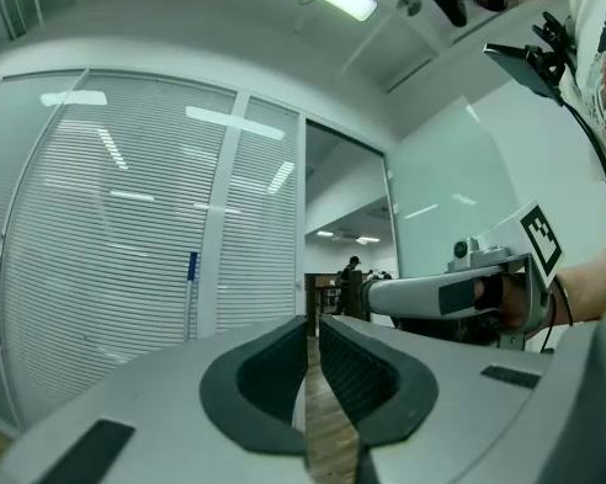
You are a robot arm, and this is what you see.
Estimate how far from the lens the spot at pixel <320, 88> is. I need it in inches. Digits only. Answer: 55.6
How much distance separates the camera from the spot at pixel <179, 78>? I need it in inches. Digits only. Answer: 33.1
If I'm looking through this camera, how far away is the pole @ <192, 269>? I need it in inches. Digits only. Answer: 30.0
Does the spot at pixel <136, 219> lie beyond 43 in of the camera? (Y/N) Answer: N
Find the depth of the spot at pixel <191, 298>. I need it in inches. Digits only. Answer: 30.8
